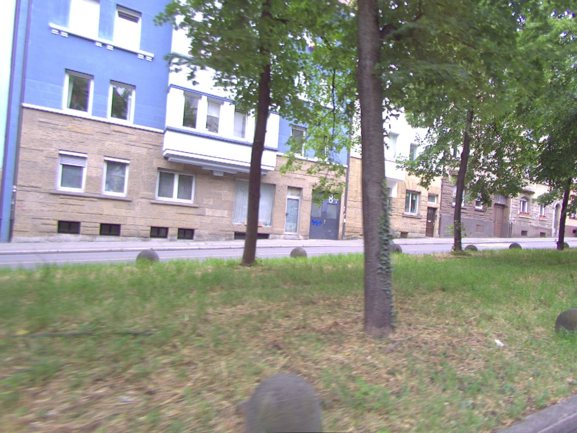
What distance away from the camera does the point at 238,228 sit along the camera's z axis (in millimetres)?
18816

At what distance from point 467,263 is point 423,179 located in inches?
127

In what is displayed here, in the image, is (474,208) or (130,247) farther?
(474,208)

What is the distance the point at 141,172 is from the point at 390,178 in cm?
1514

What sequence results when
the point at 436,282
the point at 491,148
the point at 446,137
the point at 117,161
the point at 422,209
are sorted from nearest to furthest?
the point at 436,282, the point at 446,137, the point at 491,148, the point at 117,161, the point at 422,209

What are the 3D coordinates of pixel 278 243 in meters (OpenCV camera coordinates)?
(-0.45, 1.25, 17.06)

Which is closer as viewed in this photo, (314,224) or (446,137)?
(446,137)

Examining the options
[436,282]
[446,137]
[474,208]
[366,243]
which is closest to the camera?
[366,243]

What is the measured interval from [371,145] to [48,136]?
618 inches

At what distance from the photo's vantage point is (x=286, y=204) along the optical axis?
2031cm

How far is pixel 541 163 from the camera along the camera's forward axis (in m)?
10.5

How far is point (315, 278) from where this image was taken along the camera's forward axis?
6.49m

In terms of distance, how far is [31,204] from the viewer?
1501cm

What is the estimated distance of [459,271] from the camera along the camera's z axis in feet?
23.0

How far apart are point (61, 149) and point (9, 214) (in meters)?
3.06

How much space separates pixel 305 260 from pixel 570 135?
26.9ft

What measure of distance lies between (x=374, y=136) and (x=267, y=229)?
52.0 ft

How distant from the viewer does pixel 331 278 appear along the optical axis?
6.11 meters

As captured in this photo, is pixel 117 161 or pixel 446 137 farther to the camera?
pixel 117 161

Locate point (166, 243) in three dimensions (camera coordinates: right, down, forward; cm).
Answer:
(-508, 110, 1521)

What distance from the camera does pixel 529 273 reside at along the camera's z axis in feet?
24.6

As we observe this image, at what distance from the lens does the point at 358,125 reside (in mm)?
4016

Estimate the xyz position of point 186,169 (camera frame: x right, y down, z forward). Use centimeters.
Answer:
(-493, -220, 1783)
